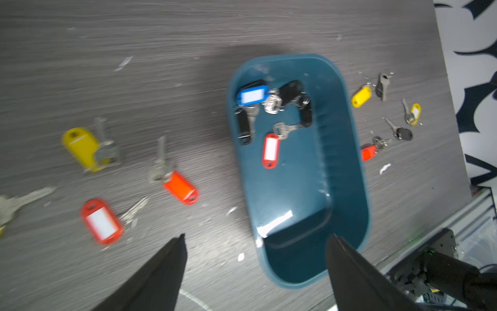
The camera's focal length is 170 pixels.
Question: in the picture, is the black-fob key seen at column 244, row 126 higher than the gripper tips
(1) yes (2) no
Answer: (1)

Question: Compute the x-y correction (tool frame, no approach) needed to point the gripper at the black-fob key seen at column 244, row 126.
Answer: 1.0 centimetres left; 0.9 centimetres up

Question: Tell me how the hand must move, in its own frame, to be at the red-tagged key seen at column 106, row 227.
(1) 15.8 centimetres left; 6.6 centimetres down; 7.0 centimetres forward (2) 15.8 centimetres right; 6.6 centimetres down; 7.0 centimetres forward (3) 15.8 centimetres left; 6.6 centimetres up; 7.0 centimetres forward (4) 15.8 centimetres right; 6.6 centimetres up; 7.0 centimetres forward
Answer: (1)

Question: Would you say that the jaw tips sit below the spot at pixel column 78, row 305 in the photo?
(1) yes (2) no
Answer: (2)

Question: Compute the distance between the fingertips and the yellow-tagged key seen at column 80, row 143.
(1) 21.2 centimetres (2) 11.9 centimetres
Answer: (1)

